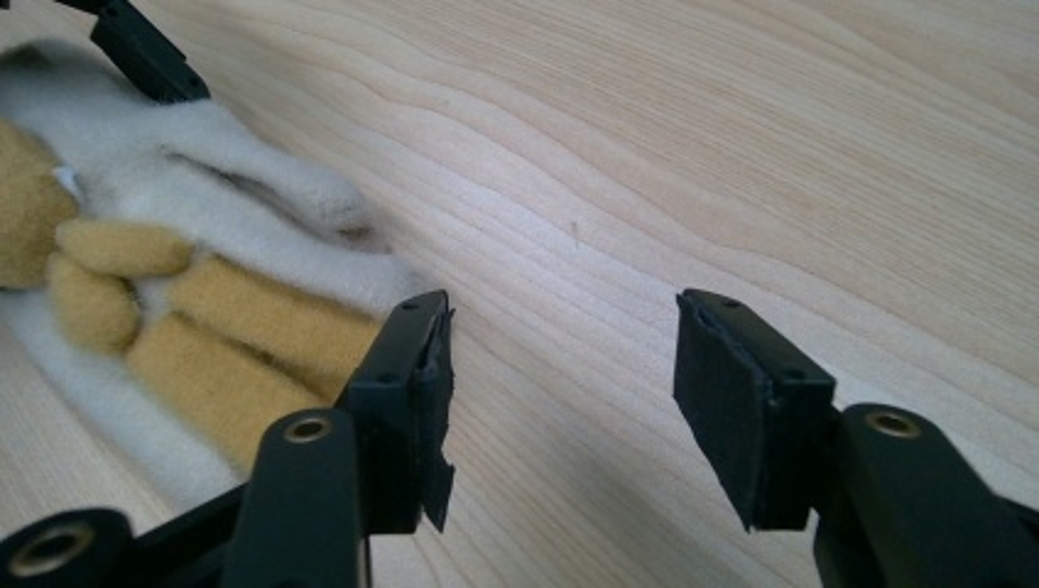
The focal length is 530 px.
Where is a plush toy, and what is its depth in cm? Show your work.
Location: (197, 317)
Endpoints: (39, 361), (252, 138)
Size in the image = sqrt((252 - 39)^2 + (361 - 138)^2) = 308 px
Physical size: about 8.1 cm
Depth = focal length * physical size / size in the image = 530 * 8.1 / 308 = 13.9 cm
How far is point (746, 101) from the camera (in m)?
0.188
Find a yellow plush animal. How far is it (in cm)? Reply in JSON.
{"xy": [246, 354], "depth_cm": 13.5}
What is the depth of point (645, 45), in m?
0.206
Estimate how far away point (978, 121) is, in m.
0.174
